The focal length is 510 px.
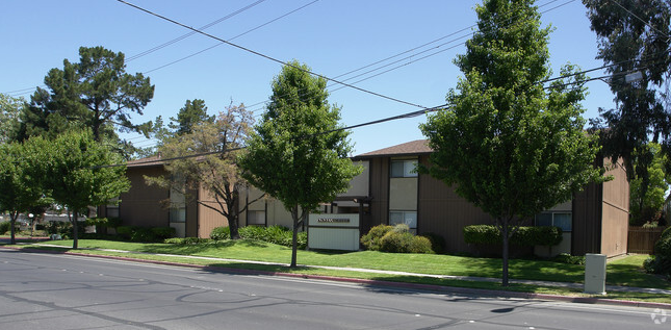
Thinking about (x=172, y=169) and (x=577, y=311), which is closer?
(x=577, y=311)

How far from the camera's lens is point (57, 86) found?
4884cm

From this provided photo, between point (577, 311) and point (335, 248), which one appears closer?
point (577, 311)

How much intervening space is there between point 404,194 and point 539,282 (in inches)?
476

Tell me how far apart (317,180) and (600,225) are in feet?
41.7

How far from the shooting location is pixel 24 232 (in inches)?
1956

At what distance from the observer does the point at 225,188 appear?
105ft

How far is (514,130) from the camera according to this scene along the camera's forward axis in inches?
596

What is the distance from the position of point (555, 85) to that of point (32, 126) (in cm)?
4859

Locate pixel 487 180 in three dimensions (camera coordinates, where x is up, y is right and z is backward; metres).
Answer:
(-0.47, 4.59, -15.54)

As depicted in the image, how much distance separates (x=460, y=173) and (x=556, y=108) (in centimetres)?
333

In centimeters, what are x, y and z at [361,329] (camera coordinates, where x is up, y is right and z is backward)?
(-286, 45, -895)

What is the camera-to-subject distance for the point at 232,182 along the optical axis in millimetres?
31069

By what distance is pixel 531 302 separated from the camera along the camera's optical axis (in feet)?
43.5

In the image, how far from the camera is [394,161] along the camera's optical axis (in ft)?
96.3

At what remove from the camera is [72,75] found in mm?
49745

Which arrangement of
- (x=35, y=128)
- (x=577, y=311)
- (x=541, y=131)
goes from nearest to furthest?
(x=577, y=311), (x=541, y=131), (x=35, y=128)

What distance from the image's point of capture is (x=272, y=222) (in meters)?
35.3

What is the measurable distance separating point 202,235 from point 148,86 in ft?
78.2

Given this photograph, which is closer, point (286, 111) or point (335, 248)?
point (286, 111)

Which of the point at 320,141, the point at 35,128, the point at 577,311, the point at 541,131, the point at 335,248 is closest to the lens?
the point at 577,311

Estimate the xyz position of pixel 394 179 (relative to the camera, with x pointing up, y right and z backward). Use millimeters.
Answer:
(-827, 3364, -29168)

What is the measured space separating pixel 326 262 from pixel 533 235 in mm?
9348
